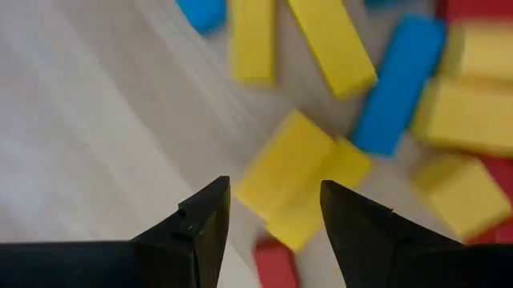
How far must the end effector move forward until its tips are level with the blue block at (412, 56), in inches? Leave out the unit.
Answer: 2.0
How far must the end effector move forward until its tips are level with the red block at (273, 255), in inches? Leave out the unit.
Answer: 1.4
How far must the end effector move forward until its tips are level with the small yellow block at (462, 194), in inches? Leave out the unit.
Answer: 0.7
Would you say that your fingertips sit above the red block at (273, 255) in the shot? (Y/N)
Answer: Y
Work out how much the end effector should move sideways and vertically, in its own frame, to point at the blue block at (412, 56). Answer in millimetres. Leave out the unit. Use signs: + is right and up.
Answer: [+73, +54]
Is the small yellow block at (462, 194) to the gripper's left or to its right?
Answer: right
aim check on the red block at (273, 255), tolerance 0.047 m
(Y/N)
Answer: N
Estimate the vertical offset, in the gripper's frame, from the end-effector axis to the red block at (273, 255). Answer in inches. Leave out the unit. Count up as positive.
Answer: -2.6
